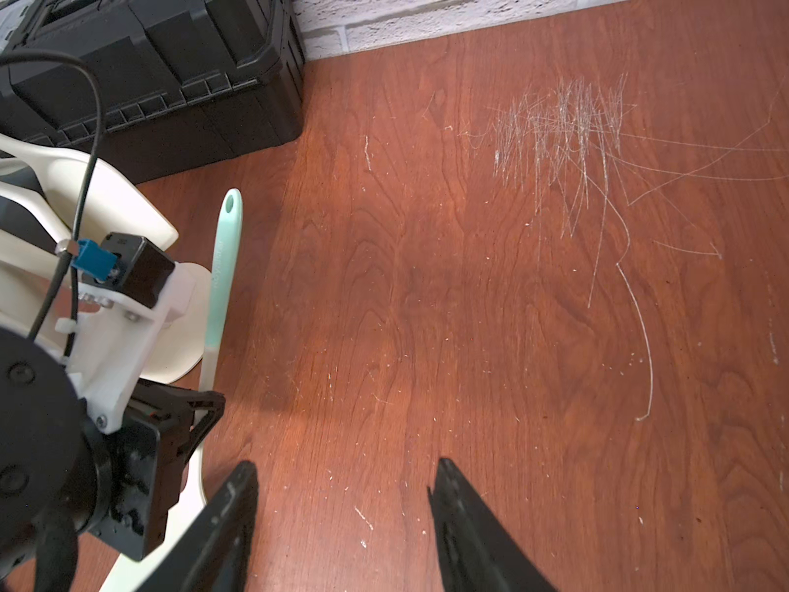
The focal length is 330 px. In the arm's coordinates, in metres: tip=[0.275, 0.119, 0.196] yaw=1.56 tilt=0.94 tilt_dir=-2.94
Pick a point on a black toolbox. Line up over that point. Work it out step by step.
Black toolbox: at (196, 64)
Where the gripper would land: (412, 469)
Gap right in the picture ~ -0.183 m
Gap up in the picture ~ 0.348 m
Picture right, in the arm's axes = (cos(yaw), sin(yaw)) = (cos(1.56), sin(1.56)) = (0.011, 1.000)
Picture up, in the arm's axes = (-sin(yaw), cos(yaw)) = (-1.000, 0.011)
Move = gap right * picture right + gap up * picture up = -0.183 * (0.011, 1.000) + 0.348 * (-1.000, 0.011) = (-0.350, -0.179) m
Goal = tip + move = (0.275, 0.119) + (-0.350, -0.179) = (-0.075, -0.060) m
Length of the move = sqrt((-0.350)**2 + (-0.179)**2) = 0.393 m
Lined up before moving (within 0.02 m)? 0.393 >= 0.02, so no
